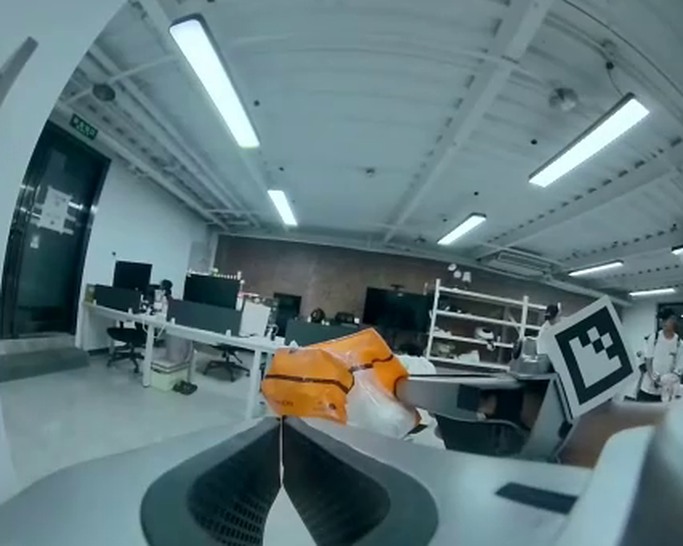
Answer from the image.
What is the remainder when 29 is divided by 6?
The remainder is 5.
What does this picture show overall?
A wide-angle view from a gripper shows its dark fingers near orange and white packaging, with a room of desks, monitors, shelves and a person behind.
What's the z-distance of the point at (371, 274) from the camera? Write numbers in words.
Four hundred seventy-two centimetres.
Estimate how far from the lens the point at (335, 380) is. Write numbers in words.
Seventeen centimetres.
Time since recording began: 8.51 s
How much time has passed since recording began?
8.51 s
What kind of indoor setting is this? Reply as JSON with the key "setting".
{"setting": "office or lab workspace"}
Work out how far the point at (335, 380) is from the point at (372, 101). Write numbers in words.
Two hundred thirty-one centimetres.
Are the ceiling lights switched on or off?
The ceiling lights are switched on.
